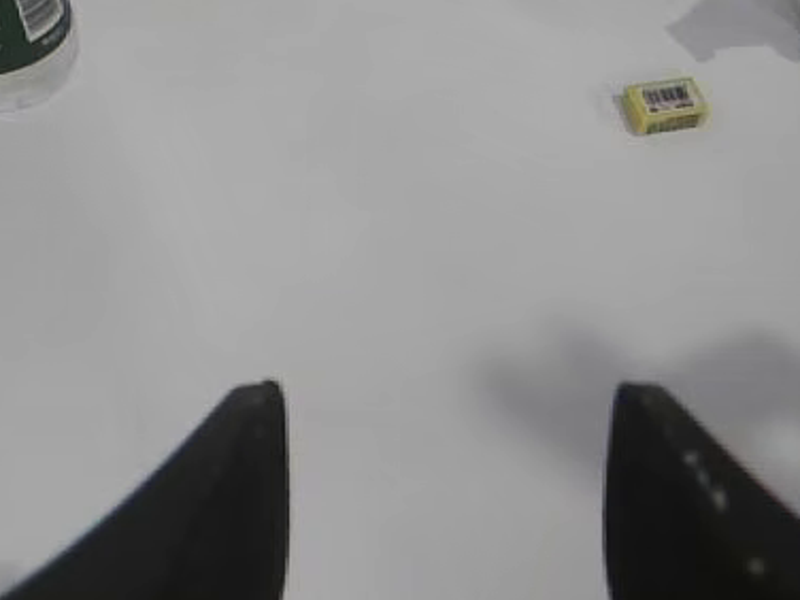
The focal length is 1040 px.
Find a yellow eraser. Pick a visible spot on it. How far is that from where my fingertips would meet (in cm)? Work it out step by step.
Where the fingertips would meet: at (444, 454), depth: about 12.0 cm
Yellow eraser: at (671, 105), depth: about 44.7 cm
Forward = object depth - fingertip depth = 44.7 - 12.0 = 32.7 cm
Right of the fingertips: about 10.3 cm
Down from the fingertips: about -6.3 cm
Total distance = sqrt(forward^2 + right^2 + down^2) = sqrt(32.7^2 + 10.3^2 + (-6.3)^2) = 34.9 cm
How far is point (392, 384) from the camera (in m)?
0.369
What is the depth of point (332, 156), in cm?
42.9
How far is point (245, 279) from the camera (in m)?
0.389
